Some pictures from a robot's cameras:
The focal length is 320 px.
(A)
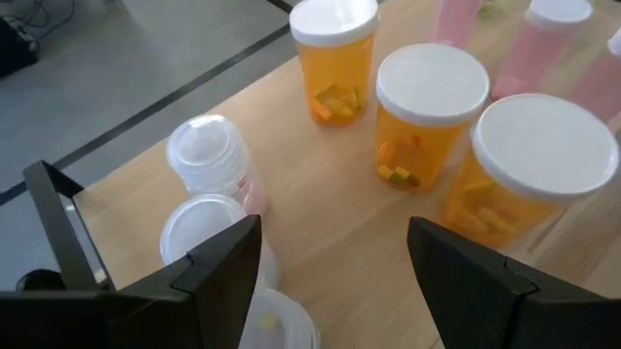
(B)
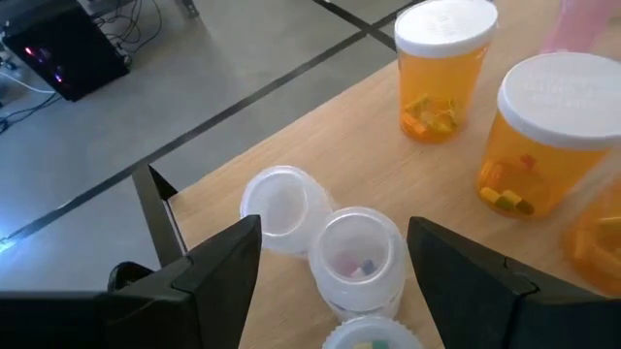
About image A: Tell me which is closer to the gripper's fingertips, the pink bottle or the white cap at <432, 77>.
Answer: white cap
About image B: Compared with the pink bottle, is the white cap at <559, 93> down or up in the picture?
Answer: down
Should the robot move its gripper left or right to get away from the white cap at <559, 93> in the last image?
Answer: left
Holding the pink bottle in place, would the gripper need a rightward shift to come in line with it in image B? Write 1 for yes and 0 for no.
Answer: 1
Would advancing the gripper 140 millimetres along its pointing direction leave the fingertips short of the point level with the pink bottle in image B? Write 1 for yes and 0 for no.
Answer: 0
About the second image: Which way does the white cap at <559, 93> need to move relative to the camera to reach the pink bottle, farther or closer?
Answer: farther
